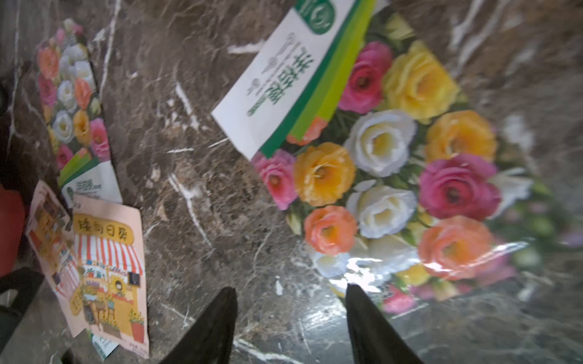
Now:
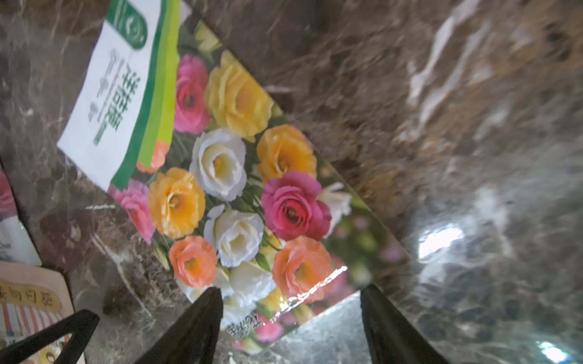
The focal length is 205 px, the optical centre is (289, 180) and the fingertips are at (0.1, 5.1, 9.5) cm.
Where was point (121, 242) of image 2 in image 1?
[194, 180]
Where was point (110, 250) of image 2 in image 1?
[183, 187]
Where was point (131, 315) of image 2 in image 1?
[193, 245]
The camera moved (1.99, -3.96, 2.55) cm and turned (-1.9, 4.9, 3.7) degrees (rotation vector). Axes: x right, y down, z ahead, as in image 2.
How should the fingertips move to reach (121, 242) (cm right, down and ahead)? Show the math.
In image 1: (194, 180)
Lens distortion: small
Without the rotation = (194, 180) rotated by (1.9, -4.9, -3.7) degrees = (172, 180)
Parallax in y = 180 - 242 = -62 px
Pixels from centre = 180 - 180 = 0 px
Depth = (focal length * move down - pixels from centre * move ahead) / parallax = (205 * (-3.96) - 0 * 2.55) / (-62) = (-811.8 - 0) / (-62) = -811.8 / (-62) = 13.1 cm
Right of the camera: about -10.8 cm
Down from the camera: about 3.7 cm
Offset = (right, down, depth) - fingertips = (-10.8, 3.7, 13.1) - (0.1, 5.1, 9.5) = (-10.9, -1.4, 3.6) cm
If I closed now, would that point be between the fingertips? no
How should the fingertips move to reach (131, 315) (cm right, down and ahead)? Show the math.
In image 1: (193, 245)
Lens distortion: small
Without the rotation = (193, 245) rotated by (1.9, -4.9, -3.7) degrees = (176, 247)
Parallax in y = 247 - 315 = -68 px
Pixels from centre = 247 - 180 = 67 px
Depth = (focal length * move down - pixels from centre * move ahead) / parallax = (205 * (-3.96) - 67 * 2.55) / (-68) = (-811.8 - 170.85) / (-68) = -982.65 / (-68) = 14.5 cm
Right of the camera: about -11.3 cm
Down from the camera: about 8.9 cm
Offset = (right, down, depth) - fingertips = (-11.3, 8.9, 14.5) - (0.1, 5.1, 9.5) = (-11.4, 3.8, 5.0) cm
If I closed now, would that point be between the fingertips? no
